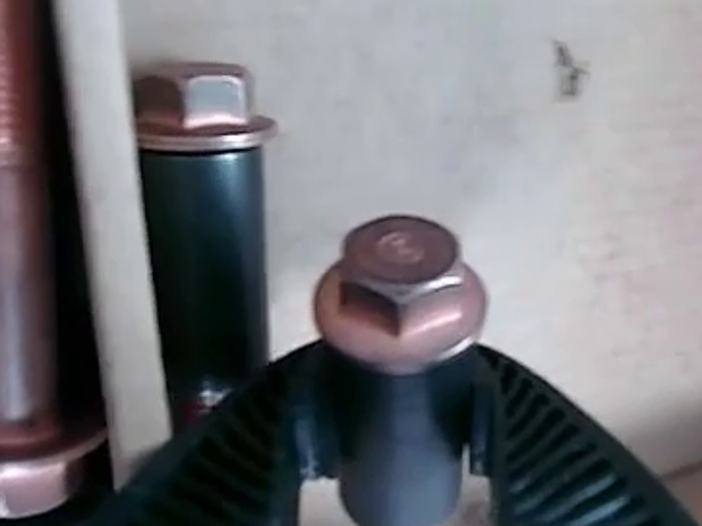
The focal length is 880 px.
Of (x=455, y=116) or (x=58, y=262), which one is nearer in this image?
(x=58, y=262)

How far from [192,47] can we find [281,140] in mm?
22

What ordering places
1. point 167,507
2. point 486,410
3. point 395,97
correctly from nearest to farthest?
1. point 167,507
2. point 486,410
3. point 395,97

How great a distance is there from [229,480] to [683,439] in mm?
167

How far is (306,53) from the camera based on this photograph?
5.84 inches

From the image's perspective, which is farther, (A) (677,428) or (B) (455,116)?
(A) (677,428)

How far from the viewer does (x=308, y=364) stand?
12.0 cm

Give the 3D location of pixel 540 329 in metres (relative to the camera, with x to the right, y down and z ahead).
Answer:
(0.042, 0.015, 0.194)

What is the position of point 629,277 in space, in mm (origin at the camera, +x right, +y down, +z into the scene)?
(66, 4, 204)

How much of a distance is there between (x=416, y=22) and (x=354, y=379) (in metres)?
0.073

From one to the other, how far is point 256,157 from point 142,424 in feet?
0.136

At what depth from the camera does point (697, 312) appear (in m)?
0.219

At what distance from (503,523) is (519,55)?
0.342ft

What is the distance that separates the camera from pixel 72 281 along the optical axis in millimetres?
140

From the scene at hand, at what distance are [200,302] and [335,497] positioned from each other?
5.2 cm

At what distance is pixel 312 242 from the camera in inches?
6.28

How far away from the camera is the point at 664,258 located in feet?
0.680

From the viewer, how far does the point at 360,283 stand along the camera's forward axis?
0.351 feet

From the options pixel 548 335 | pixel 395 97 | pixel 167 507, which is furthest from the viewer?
pixel 548 335

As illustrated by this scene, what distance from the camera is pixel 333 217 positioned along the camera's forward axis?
16.0 cm

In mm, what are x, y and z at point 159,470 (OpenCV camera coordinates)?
(-21, 23, 102)

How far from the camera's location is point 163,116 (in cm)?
12.9

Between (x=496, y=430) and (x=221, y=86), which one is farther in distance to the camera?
(x=221, y=86)
